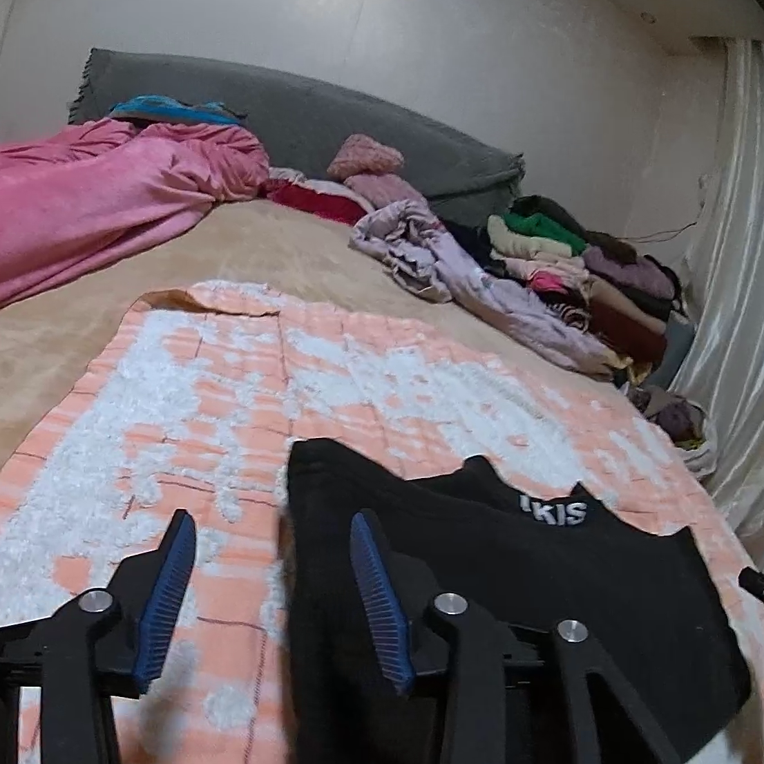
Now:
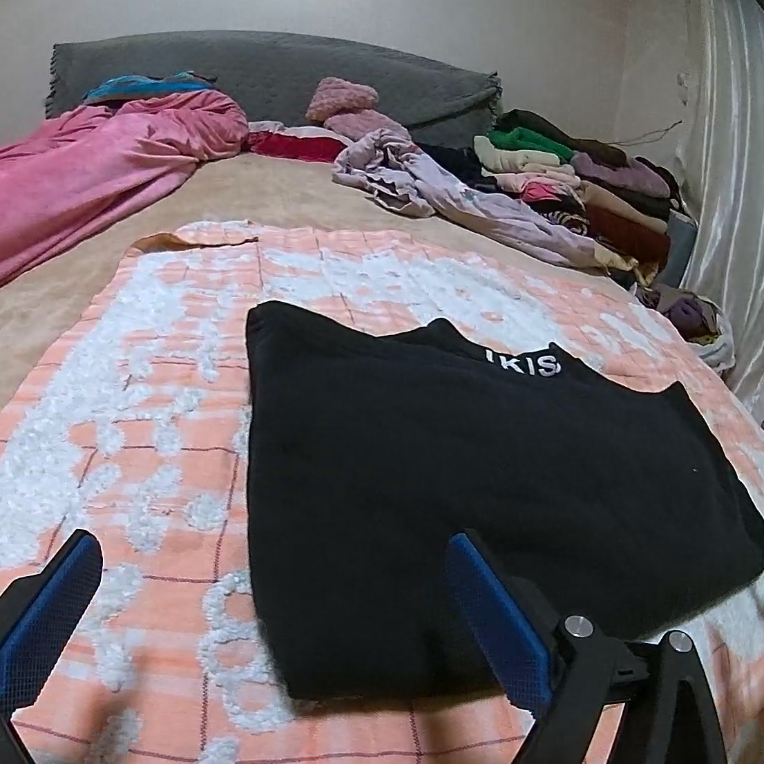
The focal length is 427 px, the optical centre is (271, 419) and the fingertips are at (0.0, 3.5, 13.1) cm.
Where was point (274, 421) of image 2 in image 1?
[320, 589]
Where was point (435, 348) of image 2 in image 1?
[479, 502]
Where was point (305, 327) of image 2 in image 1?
[360, 478]
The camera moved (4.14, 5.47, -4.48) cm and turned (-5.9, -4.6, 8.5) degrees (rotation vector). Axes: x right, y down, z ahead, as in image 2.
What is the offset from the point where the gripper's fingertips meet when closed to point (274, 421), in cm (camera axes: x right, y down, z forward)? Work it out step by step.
Match in image 1: (320, 589)
Lens distortion: too large to triangulate
Estimated depth ~ 21.2 cm
Right of the camera = (x - centre x) * depth / focal length = (274 - 271) * 21.2 / 427 = 0.1 cm
Down from the camera = (y - centre y) * depth / focal length = (421 - 419) * 21.2 / 427 = 0.1 cm
Offset = (right, down, depth) - fingertips = (0.1, 0.1, 21.2) - (0.0, 3.5, 13.1) = (0.1, -3.4, 8.1) cm
Between the fingers? no
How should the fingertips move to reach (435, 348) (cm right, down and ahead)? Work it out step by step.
Match in image 1: (479, 502)
Lens distortion: too large to triangulate
Estimated depth ~ 29.2 cm
Right of the camera ~ 12.0 cm
Down from the camera ~ -5.2 cm
Offset = (right, down, depth) - fingertips = (12.0, -5.2, 29.2) - (0.0, 3.5, 13.1) = (12.0, -8.7, 16.1) cm
Between the fingers? no
